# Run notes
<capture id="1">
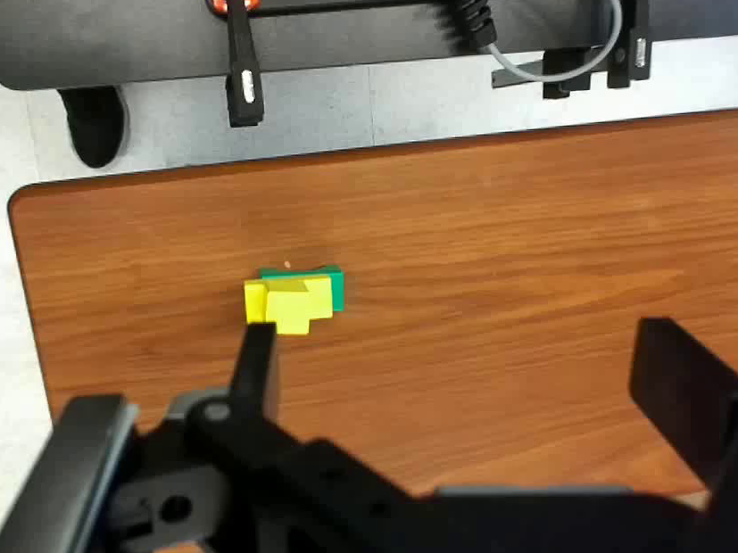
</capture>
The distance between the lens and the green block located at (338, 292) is 19 inches.
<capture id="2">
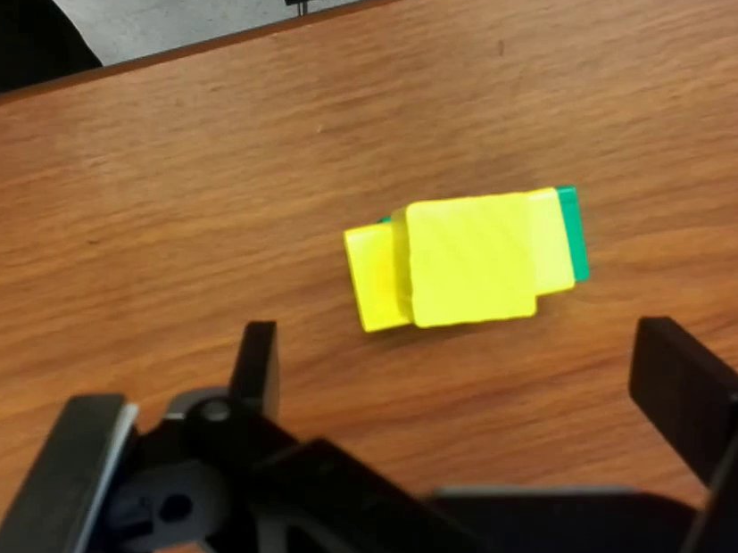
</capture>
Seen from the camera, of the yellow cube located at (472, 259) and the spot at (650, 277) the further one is the spot at (650, 277).
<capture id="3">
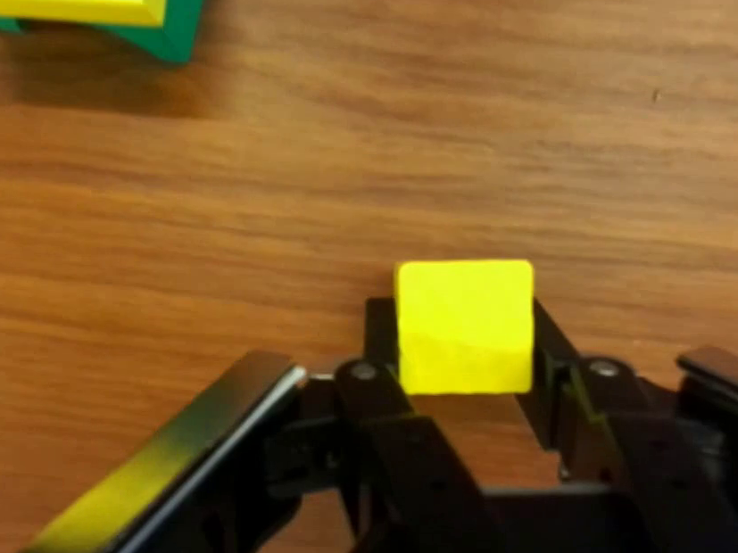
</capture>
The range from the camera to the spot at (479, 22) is 8 inches.
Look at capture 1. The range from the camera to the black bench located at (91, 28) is 18 inches.
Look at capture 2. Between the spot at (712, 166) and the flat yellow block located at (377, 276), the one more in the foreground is the flat yellow block located at (377, 276).
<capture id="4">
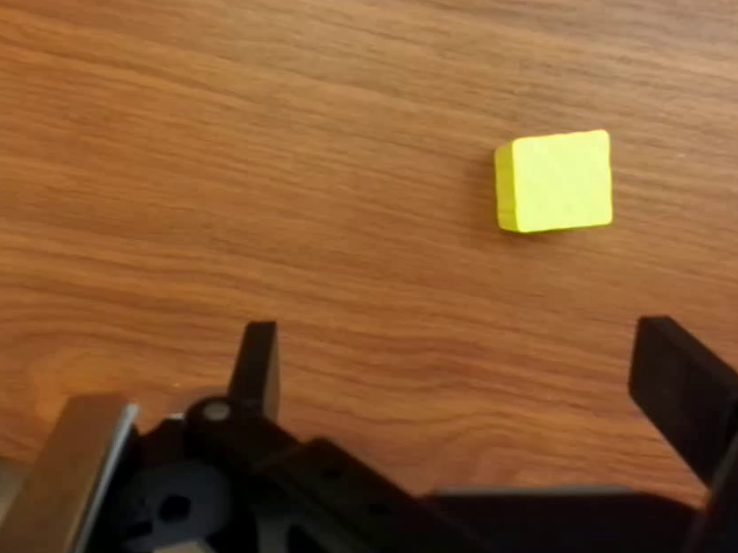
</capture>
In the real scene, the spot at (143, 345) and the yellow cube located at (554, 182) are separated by 6 inches, point to point.
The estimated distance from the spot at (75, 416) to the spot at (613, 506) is 3 inches.
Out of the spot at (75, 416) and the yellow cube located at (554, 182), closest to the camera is the spot at (75, 416).
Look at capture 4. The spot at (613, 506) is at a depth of 4 inches.
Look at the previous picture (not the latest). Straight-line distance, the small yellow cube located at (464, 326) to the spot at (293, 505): 2 inches.
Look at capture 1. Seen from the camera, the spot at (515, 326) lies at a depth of 22 inches.
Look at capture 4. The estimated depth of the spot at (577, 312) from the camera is 10 inches.
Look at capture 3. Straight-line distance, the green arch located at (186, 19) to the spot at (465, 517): 6 inches.
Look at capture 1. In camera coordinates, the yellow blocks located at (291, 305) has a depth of 18 inches.
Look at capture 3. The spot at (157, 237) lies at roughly 8 inches from the camera.
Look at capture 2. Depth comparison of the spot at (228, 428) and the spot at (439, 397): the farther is the spot at (439, 397).
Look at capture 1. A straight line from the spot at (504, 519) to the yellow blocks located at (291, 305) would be 15 inches long.
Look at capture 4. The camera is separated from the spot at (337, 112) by 10 inches.
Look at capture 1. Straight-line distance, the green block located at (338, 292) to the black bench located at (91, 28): 10 inches.
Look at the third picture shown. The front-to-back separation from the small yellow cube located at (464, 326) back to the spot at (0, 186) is 2 inches.
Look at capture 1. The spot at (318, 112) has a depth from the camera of 47 inches.
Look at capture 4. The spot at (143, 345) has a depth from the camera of 10 inches.
